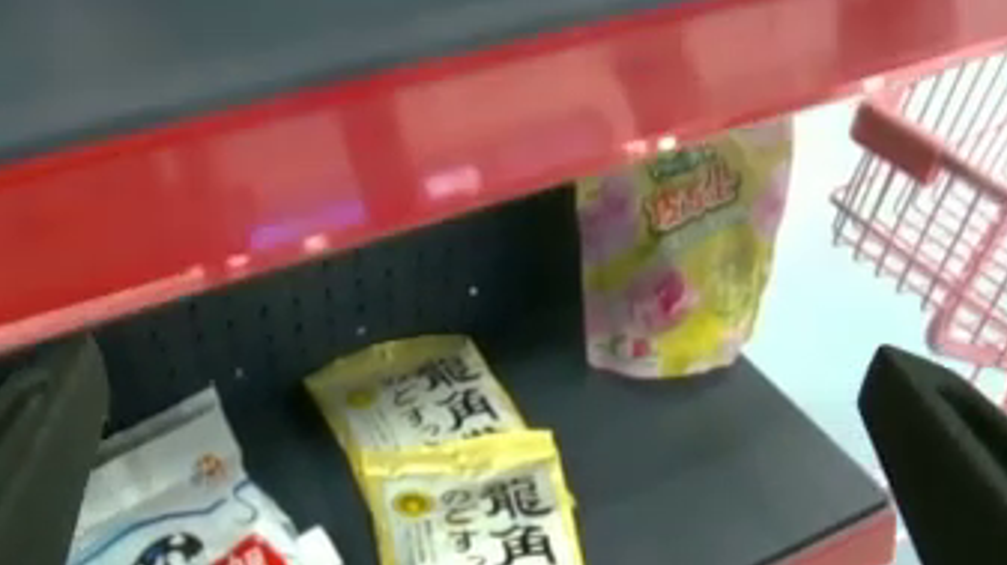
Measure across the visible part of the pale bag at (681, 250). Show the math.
Real size: about 14.5 cm
Opposite edges: (581, 258), (775, 244)
Size in pixels = sqrt((775 - 581)^2 + (258 - 244)^2) = 195 px
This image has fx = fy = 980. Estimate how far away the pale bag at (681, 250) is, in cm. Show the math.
Distance = focal length * real size / size in pixels = 980 * 14.5 / 195 = 72.9 cm
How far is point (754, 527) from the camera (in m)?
0.652
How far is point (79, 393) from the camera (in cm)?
11.5
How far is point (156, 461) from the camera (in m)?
0.606
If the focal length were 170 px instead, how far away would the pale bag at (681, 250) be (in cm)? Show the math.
Distance = focal length * real size / size in pixels = 170 * 14.5 / 195 = 12.6 cm
